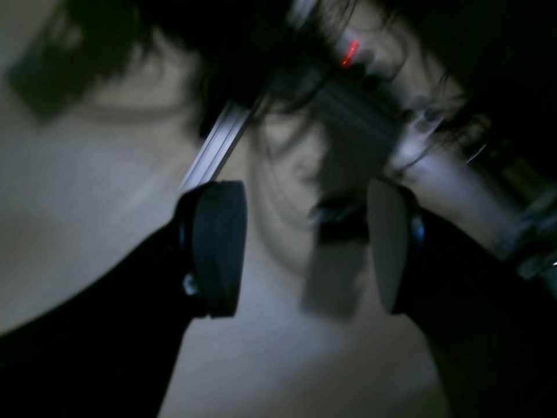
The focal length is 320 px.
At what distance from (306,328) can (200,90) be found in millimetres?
773

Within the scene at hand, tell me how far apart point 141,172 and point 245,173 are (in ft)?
1.012

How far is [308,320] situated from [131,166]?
706 millimetres

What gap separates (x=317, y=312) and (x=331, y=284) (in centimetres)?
10.6

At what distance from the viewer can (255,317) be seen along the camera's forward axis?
1.025 metres

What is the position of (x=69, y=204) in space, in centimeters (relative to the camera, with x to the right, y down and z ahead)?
(-62.8, -1.5, 101.0)

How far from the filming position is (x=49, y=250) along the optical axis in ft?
3.509

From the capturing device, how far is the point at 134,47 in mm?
862

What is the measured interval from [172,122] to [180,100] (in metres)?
0.067

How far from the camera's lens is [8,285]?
113.1 centimetres

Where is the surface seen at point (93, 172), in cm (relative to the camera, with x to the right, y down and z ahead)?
(-53.7, -10.6, 97.2)

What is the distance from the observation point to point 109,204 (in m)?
0.996

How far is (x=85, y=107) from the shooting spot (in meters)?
0.921

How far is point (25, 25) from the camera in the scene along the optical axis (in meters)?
0.879

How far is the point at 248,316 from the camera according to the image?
3.368 ft

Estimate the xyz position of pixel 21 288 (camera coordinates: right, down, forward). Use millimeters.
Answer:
(-861, 267, 1128)

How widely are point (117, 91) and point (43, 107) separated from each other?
0.222 m

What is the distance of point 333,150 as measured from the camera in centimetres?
85.8
